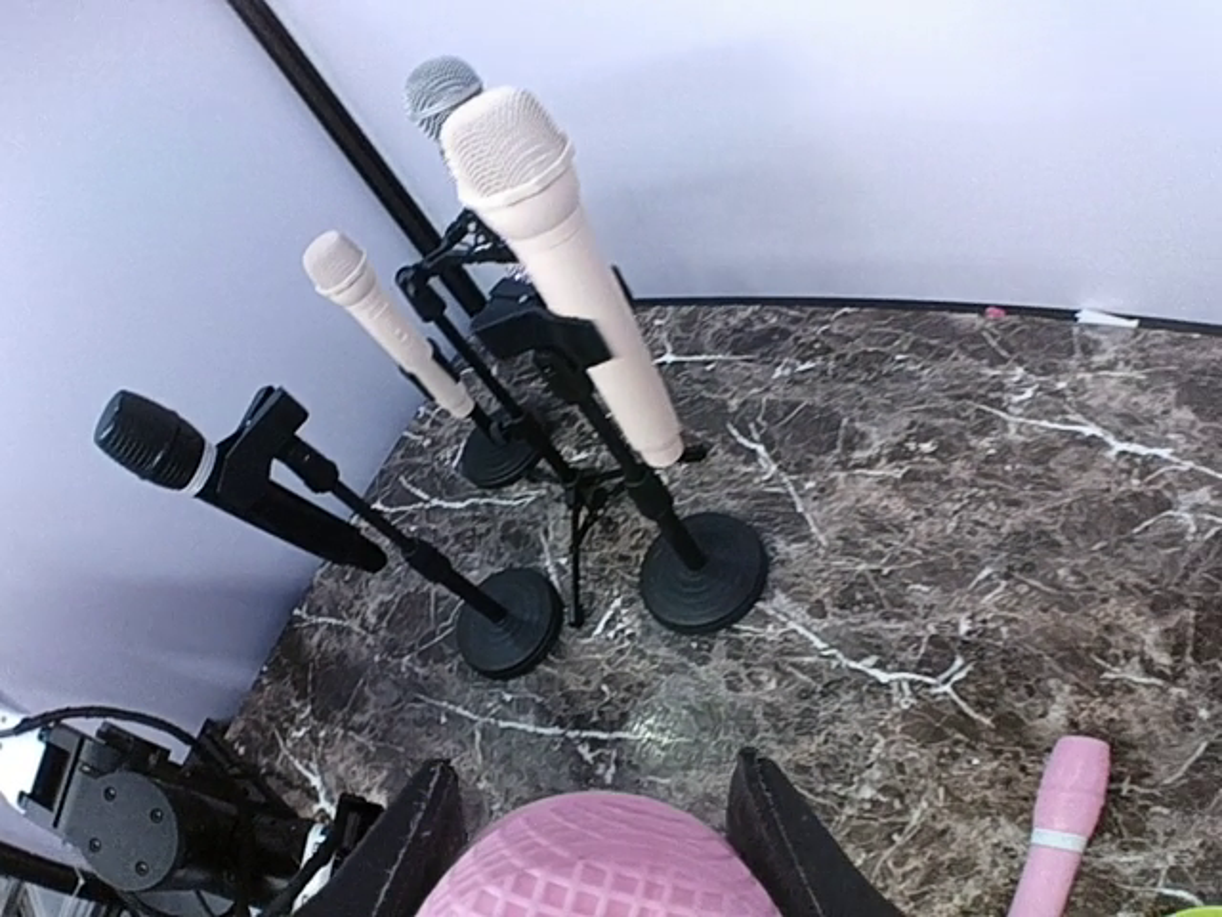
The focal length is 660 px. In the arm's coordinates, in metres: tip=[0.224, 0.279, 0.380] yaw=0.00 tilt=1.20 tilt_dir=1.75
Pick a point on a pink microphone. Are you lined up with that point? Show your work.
Pink microphone: at (602, 866)
Where the gripper would land if lowered straight down: (595, 792)
Offset right in the picture ≈ 0.008 m
Offset up in the picture ≈ -0.014 m
Picture right, in the arm's axes = (cos(yaw), sin(yaw)) = (cos(0.00), sin(0.00)) = (1.000, 0.000)
Picture up, in the arm's axes = (-sin(yaw), cos(yaw)) = (0.000, 1.000)
Move = offset right × picture right + offset up × picture up = 0.008 × (1.000, 0.000) + (-0.014) × (0.000, 1.000) = (0.008, -0.014) m
Goal = tip + move = (0.224, 0.279) + (0.008, -0.014) = (0.232, 0.265) m
Length of the move = √(0.008² + (-0.014)²) = 0.016 m
Lined up (within 0.02 m)? 0.016 < 0.02, so yes
